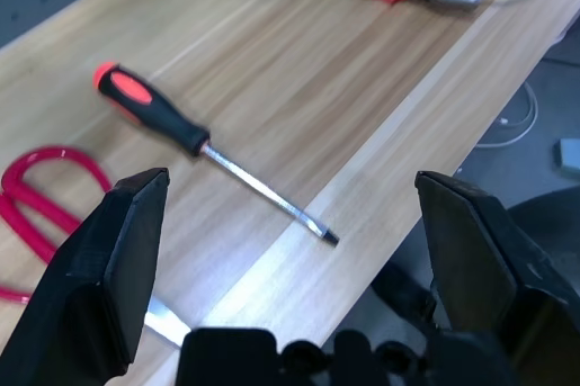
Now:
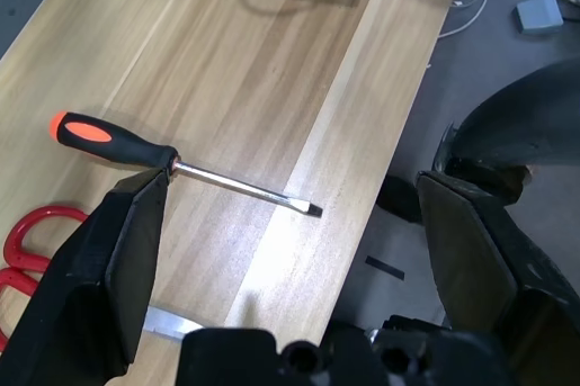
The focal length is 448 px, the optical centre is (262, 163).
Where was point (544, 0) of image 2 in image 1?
out of view
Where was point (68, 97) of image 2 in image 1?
[122, 55]
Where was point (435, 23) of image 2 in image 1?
[497, 102]
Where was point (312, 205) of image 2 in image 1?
[330, 232]
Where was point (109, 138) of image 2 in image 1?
[150, 101]
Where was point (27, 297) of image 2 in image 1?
[7, 229]
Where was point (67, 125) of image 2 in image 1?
[113, 75]
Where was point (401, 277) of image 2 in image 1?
hidden
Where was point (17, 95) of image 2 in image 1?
[74, 39]
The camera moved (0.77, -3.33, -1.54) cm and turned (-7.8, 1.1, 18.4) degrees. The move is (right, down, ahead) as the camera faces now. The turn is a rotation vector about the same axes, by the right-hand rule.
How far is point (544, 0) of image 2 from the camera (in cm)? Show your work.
Same point in image 1: out of view, so can't triangulate
Depth by eye ~ 92.9 cm
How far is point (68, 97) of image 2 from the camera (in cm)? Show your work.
Same point in image 1: (122, 55)
Lens distortion: small
Corrected for the turn = (122, 55) rotated by (7.8, -1.1, -18.4) degrees = (69, 42)
Disparity in y = 42 - 97 = -55 px
Pixels from centre = 42 - 163 = -121 px
Depth = (focal length * move down - pixels from centre * move ahead) / disparity = (448 * (-3.33) - (-121) * (-1.54)) / (-55) = (-1491.84 - 186.34) / (-55) = -1678.18 / (-55) = 30.5 cm
